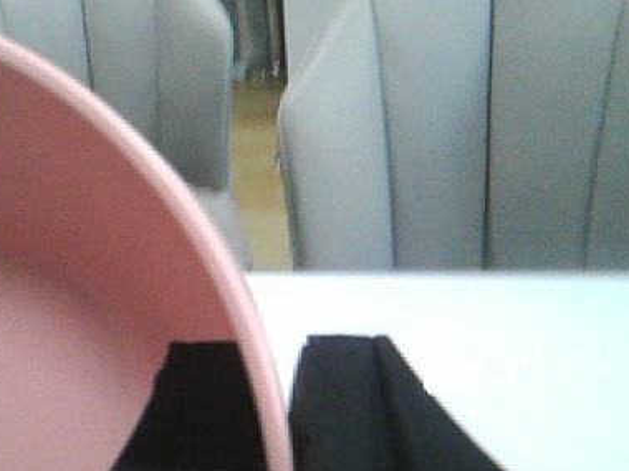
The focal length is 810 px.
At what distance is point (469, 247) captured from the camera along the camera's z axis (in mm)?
1040

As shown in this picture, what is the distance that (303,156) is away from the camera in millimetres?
913

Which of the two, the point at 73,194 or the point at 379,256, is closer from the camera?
the point at 73,194

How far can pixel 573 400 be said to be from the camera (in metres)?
0.453

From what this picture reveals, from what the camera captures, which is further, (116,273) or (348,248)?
(348,248)

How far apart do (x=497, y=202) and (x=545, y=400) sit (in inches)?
22.82

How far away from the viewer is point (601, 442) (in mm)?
424

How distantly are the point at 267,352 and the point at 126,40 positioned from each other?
1370 mm

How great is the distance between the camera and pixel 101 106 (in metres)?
0.106

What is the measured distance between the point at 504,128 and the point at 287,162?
0.270 metres

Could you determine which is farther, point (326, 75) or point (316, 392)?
point (326, 75)

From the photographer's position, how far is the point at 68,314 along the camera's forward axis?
143 mm

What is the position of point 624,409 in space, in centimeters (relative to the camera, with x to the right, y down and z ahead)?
(16.1, 9.0, 44.6)

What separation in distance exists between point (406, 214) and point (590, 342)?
52.5cm

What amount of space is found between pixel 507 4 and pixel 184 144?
652 millimetres

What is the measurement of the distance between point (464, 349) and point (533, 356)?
3.9cm

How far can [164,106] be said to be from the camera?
140.0 centimetres

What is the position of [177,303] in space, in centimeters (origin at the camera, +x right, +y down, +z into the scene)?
(-2.1, 1.1, 12.8)

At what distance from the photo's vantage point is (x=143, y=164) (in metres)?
0.103

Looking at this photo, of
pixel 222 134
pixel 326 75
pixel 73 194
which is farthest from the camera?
pixel 222 134

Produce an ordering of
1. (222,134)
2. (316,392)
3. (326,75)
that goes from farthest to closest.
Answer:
(222,134) > (326,75) > (316,392)

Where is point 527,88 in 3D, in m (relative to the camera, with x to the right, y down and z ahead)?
(0.248, -0.173, 0.964)

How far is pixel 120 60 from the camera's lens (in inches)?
54.91
